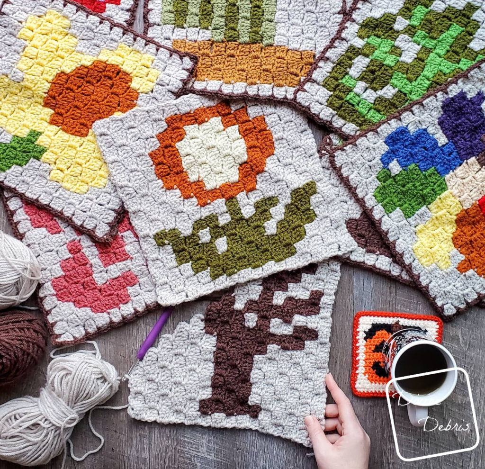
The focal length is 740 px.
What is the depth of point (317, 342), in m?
0.932
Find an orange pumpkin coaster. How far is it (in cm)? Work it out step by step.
Location: (374, 343)
Edge pixels: (350, 383), (408, 314)
Apparent span = √((408 − 350)² + (383 − 314)²) = 90 px
Actual span ≈ 11.3 cm
Depth = focal length × actual span / apparent span = 740 × 11.3 / 90 = 92.9 cm
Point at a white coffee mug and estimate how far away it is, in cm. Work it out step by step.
Location: (432, 396)
Edge pixels: (419, 426), (430, 340)
Apparent span = √((430 − 419)² + (426 − 340)²) = 87 px
Actual span ≈ 10.2 cm
Depth = focal length × actual span / apparent span = 740 × 10.2 / 87 = 86.8 cm
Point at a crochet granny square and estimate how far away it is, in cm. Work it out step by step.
Location: (223, 191)
Edge pixels: (99, 143), (355, 244)
Apparent span = √((355 − 99)² + (244 − 143)²) = 275 px
Actual span ≈ 34.7 cm
Depth = focal length × actual span / apparent span = 740 × 34.7 / 275 = 93.4 cm
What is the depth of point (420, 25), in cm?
92.7
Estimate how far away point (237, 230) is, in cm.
93.4
